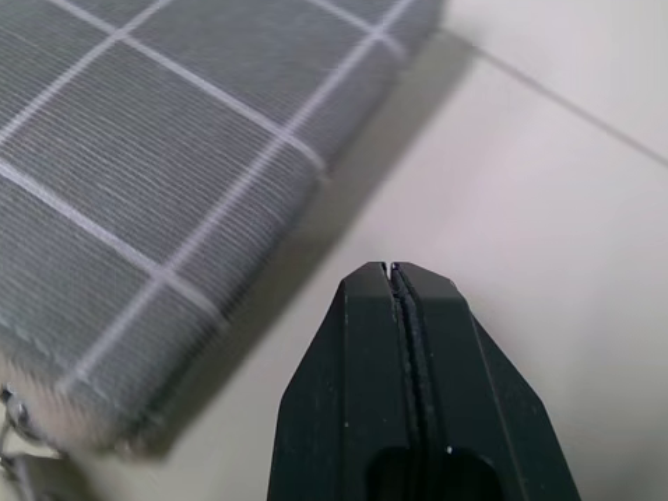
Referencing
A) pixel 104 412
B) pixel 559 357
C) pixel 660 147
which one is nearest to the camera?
pixel 104 412

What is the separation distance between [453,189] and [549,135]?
3.7 centimetres

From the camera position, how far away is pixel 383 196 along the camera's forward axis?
0.131m

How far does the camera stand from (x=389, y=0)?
140mm

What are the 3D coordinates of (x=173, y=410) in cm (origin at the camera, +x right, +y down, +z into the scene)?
(-2.7, 2.7, 9.4)

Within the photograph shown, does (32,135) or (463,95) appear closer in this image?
(32,135)

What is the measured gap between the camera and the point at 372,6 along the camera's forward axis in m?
0.137

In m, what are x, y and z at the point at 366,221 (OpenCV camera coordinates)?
(0.007, -0.007, 0.126)

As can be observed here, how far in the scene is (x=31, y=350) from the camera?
8.7 cm

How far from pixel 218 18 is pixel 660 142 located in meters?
0.122

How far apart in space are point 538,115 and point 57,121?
0.121 m

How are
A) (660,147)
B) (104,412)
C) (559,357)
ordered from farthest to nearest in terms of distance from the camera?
1. (660,147)
2. (559,357)
3. (104,412)

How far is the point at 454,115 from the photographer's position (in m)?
0.149

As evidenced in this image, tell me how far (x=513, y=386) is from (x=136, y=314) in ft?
0.196

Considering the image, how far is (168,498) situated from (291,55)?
94 millimetres

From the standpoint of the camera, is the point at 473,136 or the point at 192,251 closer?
the point at 192,251

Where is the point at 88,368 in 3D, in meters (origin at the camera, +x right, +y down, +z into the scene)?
(-0.039, 0.019, 0.086)

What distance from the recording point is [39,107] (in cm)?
10.9

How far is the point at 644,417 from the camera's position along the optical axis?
10.7cm

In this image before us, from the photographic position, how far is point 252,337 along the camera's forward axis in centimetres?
10.6

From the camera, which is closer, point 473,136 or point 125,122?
point 125,122

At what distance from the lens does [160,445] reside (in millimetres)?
95

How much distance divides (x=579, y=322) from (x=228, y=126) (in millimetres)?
85
